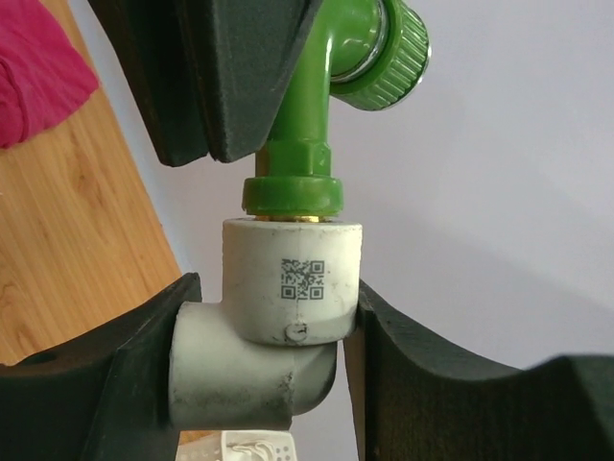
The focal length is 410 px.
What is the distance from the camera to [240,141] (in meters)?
0.082

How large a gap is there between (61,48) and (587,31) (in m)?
0.743

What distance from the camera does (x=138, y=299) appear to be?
1.858ft

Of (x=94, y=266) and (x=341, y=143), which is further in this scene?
(x=341, y=143)

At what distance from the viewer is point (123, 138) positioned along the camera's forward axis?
26.06 inches

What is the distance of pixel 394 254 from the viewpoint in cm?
71.7

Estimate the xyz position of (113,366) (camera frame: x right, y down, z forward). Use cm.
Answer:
(-3.5, 2.4, 7.2)

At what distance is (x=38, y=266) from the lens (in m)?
0.411

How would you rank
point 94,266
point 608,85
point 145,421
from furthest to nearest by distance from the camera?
1. point 608,85
2. point 94,266
3. point 145,421

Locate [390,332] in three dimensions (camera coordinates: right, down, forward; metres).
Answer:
(0.018, 0.022, 0.090)

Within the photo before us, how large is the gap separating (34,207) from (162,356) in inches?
16.66

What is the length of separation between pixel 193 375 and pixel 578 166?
0.736 metres

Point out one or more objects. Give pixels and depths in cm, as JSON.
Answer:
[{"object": "white elbow fitting", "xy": [290, 289], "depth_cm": 10.0}]

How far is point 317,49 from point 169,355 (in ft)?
0.287

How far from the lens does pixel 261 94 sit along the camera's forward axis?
0.277 feet

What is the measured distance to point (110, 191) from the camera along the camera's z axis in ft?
1.908

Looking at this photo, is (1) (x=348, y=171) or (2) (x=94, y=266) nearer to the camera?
(2) (x=94, y=266)

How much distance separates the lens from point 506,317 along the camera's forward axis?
72.9 cm
